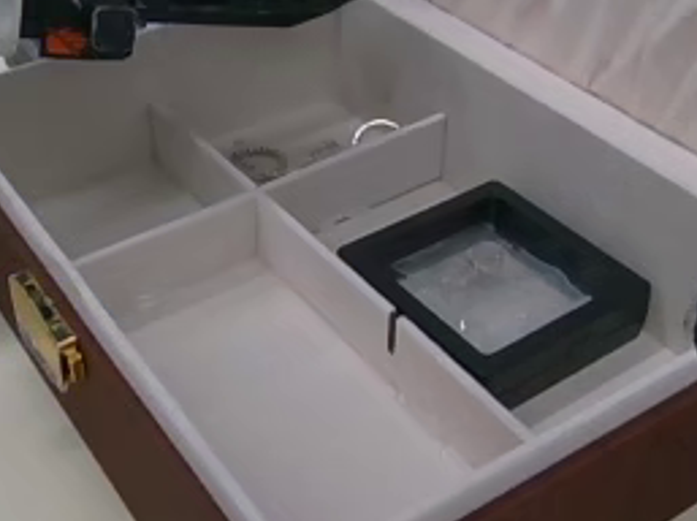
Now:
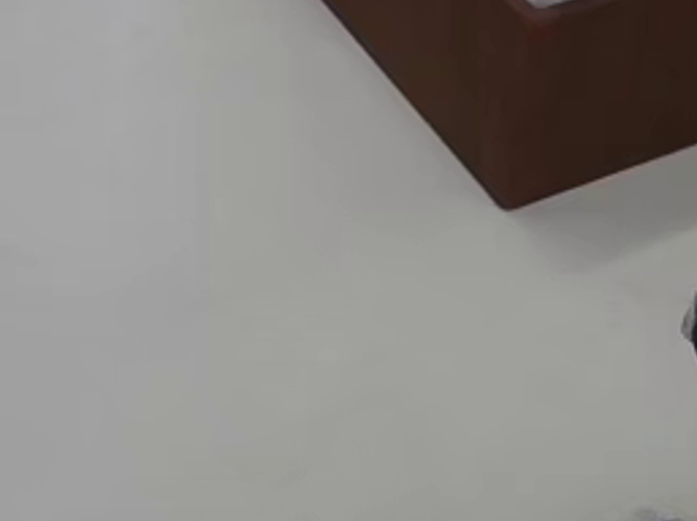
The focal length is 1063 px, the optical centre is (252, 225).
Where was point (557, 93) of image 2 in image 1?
out of view
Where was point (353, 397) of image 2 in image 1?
out of view
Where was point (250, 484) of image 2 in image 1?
out of view
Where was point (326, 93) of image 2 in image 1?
out of view
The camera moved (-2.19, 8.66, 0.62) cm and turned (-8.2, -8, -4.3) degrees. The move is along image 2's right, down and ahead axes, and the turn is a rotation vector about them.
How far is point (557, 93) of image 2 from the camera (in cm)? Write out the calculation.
Match in image 1: out of view, so can't triangulate
Estimated depth ~ 21.2 cm
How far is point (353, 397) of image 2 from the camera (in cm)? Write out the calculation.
Match in image 1: out of view, so can't triangulate
Estimated depth ~ 20.1 cm
